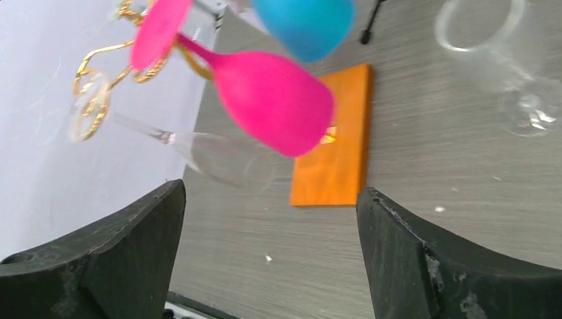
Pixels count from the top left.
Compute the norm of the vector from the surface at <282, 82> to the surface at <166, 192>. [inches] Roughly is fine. about 8in
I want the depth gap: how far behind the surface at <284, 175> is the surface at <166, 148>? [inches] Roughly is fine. about 12in
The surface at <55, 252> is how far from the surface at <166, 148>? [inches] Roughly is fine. about 35in
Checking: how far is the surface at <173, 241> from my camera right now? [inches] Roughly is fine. about 5in
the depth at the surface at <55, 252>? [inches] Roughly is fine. about 3in
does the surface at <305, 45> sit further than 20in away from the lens no
